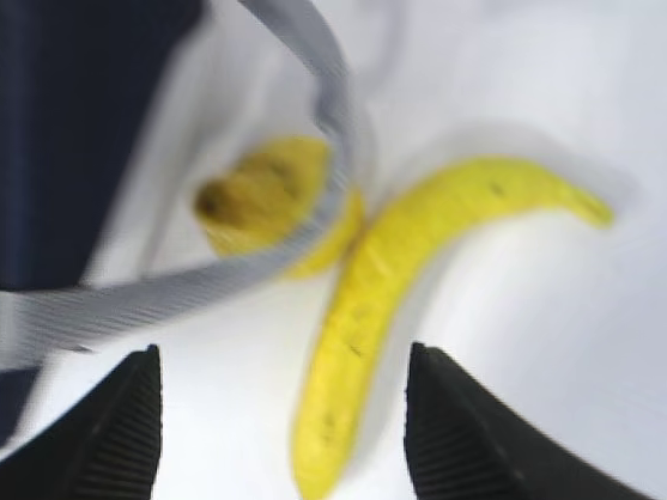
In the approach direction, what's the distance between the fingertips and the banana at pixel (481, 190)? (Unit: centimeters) approx. 20.1 centimeters
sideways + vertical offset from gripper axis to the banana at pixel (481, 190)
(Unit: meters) 0.111 meters to the right, then 0.021 meters down
